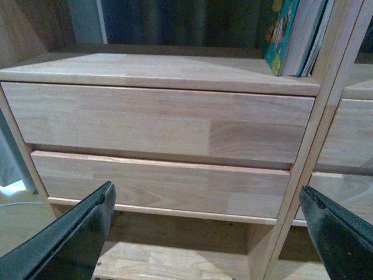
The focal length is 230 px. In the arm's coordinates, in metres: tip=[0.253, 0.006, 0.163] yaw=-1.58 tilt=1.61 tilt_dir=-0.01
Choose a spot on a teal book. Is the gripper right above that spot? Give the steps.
Teal book: pixel (294, 35)
Where the gripper would land: (201, 259)
Offset right in the image ≈ 0.162 m
Offset up in the image ≈ 0.320 m
Image right, in the arm's axes = (cos(yaw), sin(yaw)) = (cos(-1.58), sin(-1.58)) = (-0.009, -1.000)
Image up, in the arm's axes = (-sin(yaw), cos(yaw)) = (1.000, -0.009)
Move = offset right × image right + offset up × image up = 0.162 × (-0.009, -1.000) + 0.320 × (1.000, -0.009) = (0.319, -0.165) m
Target = tip + move = (0.253, 0.006) + (0.319, -0.165) = (0.572, -0.159) m
Distance to move = √(0.319² + (-0.165)²) = 0.359 m
Lined up (within 0.02 m)? 0.359 ≥ 0.02, so no
